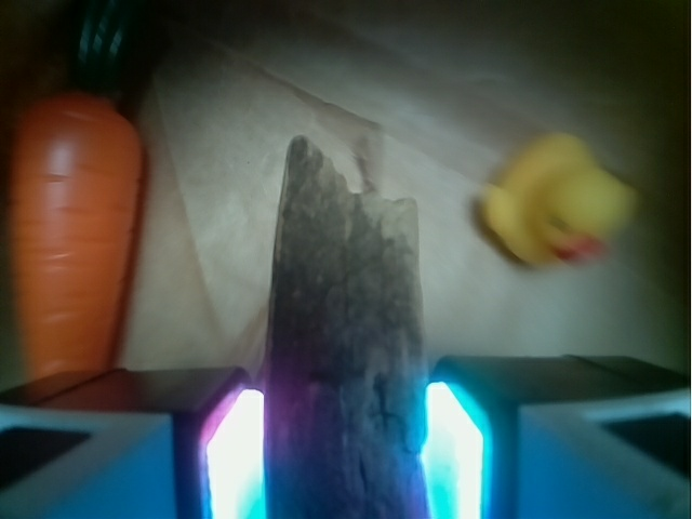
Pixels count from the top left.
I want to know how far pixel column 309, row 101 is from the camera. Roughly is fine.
11 cm
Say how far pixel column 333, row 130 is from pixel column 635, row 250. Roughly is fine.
10 cm
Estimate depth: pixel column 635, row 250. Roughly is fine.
11 cm
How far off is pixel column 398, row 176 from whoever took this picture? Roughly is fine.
11 cm
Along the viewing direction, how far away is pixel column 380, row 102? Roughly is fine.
11 cm
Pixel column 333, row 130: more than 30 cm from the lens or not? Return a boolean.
False
